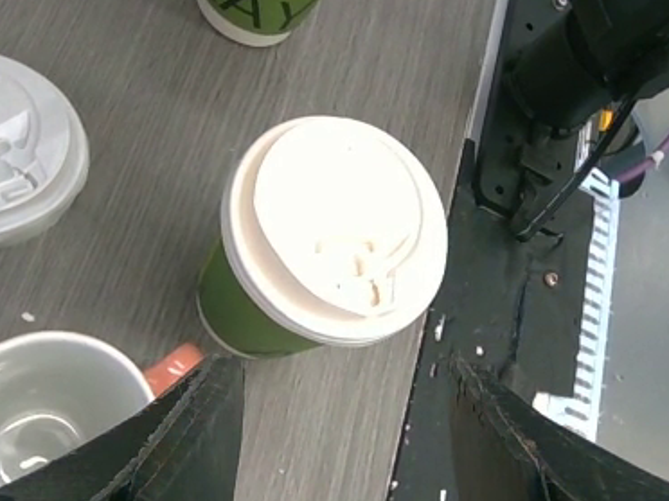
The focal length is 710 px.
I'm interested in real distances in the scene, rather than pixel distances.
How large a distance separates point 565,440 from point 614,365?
379 mm

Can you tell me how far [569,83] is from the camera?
43.3 cm

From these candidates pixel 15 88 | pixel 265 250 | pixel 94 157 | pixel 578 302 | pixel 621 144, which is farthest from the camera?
pixel 621 144

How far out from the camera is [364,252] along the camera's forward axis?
0.851 ft

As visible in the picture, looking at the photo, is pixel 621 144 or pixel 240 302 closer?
pixel 240 302

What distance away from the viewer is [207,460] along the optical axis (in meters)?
0.11

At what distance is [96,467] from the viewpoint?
8.7 cm

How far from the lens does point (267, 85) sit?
40.5cm

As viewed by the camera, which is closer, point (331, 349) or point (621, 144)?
point (331, 349)

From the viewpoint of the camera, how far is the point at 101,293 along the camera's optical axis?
0.33 metres

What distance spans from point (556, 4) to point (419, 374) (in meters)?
0.31

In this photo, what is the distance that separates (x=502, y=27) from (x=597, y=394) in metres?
0.26

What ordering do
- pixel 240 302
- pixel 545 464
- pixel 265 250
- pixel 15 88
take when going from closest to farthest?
1. pixel 545 464
2. pixel 265 250
3. pixel 240 302
4. pixel 15 88

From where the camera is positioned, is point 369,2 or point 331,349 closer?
point 331,349

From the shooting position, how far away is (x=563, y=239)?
459 millimetres

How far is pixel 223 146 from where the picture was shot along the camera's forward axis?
1.249 feet

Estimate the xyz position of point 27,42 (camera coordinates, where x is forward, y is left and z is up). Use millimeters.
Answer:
(356, 150, 102)

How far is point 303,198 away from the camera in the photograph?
0.25 m

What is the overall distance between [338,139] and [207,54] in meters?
0.16

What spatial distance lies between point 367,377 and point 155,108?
0.18 meters

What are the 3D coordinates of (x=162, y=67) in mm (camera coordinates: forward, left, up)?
(382, 91, 97)

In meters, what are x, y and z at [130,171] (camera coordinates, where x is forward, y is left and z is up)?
(0.355, 0.101, 0.039)

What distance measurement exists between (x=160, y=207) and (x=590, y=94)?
0.864 feet
